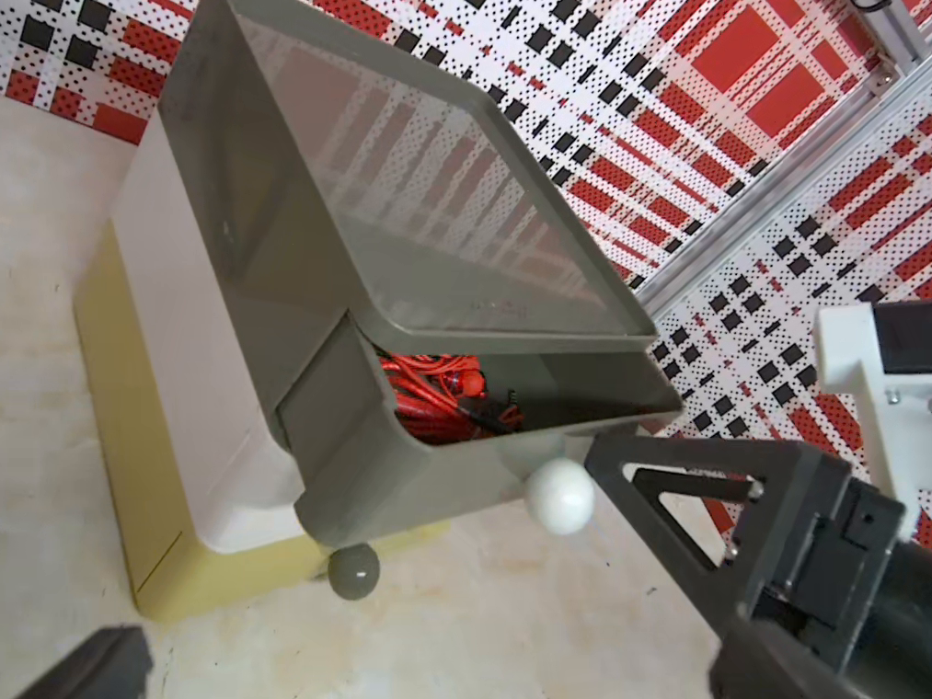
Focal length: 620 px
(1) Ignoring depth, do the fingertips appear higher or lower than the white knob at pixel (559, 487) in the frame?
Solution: The fingertips are lower in the frame.
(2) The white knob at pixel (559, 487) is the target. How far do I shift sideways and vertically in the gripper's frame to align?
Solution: Go 5.0 centimeters right and 8.0 centimeters down.
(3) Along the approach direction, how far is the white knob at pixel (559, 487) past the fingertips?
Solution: Estimated 12.4 centimeters.
